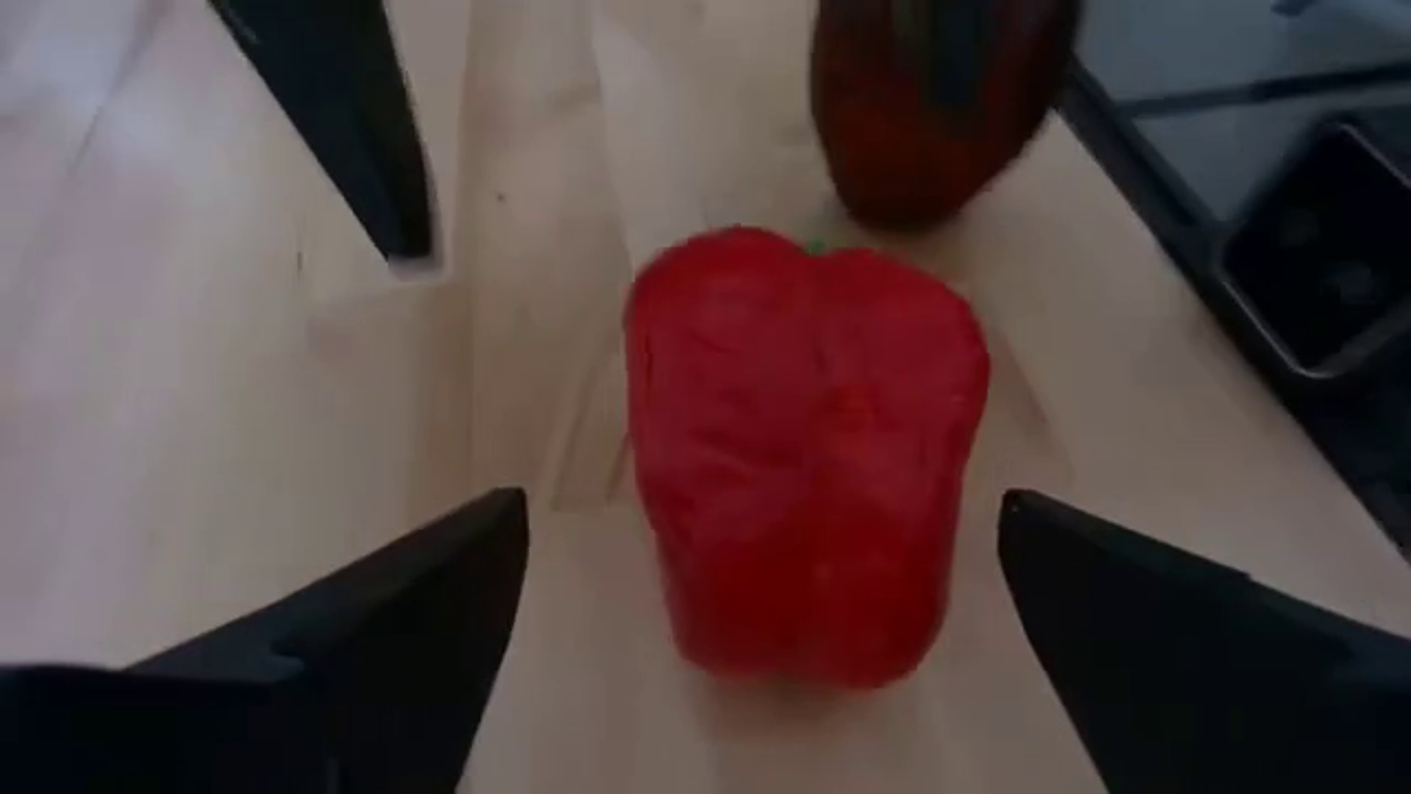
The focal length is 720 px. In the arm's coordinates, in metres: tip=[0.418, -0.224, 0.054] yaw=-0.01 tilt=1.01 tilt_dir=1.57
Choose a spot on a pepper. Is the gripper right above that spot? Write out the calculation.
Pepper: pixel (805, 442)
Spot straight below the gripper: (776, 528)
Offset right in the image ≈ 0.004 m
Offset up in the image ≈ 0.009 m
Image right, in the arm's axes = (cos(yaw), sin(yaw)) = (cos(-0.01), sin(-0.01)) = (1.000, -0.010)
Image up, in the arm's axes = (-sin(yaw), cos(yaw)) = (0.010, 1.000)
Move = offset right × image right + offset up × image up = 0.004 × (1.000, -0.010) + 0.009 × (0.010, 1.000) = (0.004, 0.009) m
New position = tip + move = (0.418, -0.224) + (0.004, 0.009) = (0.422, -0.215) m
Distance to move = √(0.004² + 0.009²) = 0.010 m
Lined up (within 0.02 m)? 0.010 < 0.02, so yes
